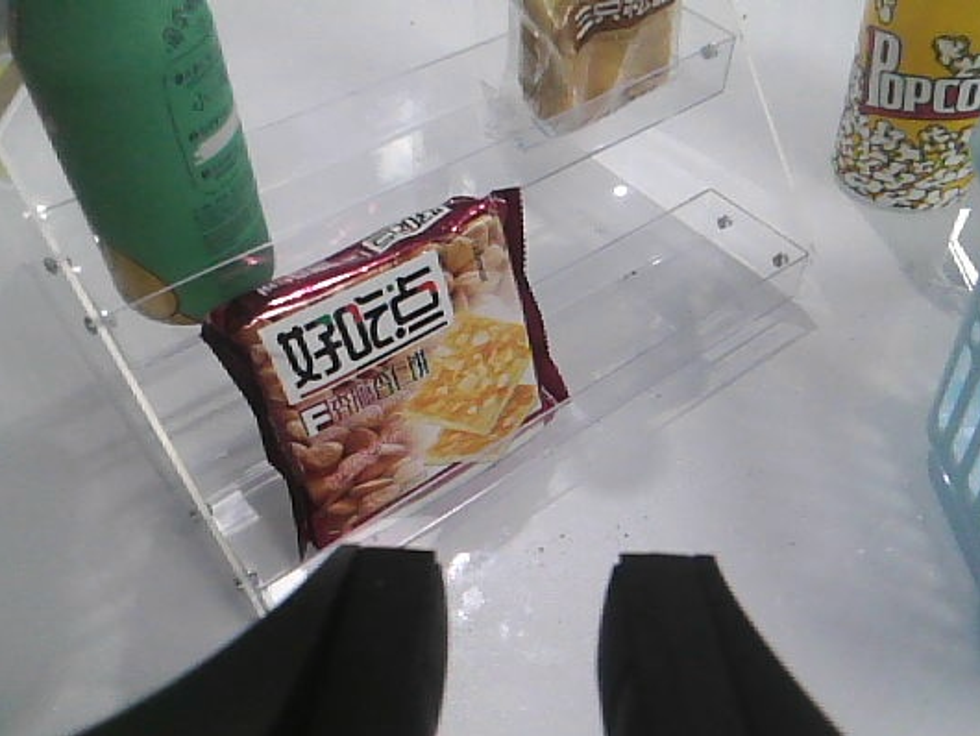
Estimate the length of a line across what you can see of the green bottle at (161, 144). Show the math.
Physical size: about 6.2 cm
Edges: (66, 170), (239, 124)
Apparent size = sqrt((239 - 66)^2 + (170 - 124)^2) = 179 px
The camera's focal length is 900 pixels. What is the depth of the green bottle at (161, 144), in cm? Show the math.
Depth = focal length * physical size / apparent size = 900 * 6.2 / 179 = 31.2 cm
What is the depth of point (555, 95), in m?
0.438
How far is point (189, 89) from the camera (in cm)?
30.9
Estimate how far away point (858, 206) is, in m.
0.591
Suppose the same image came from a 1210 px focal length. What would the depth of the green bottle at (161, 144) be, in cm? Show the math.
Depth = focal length * physical size / apparent size = 1210 * 6.2 / 179 = 41.9 cm
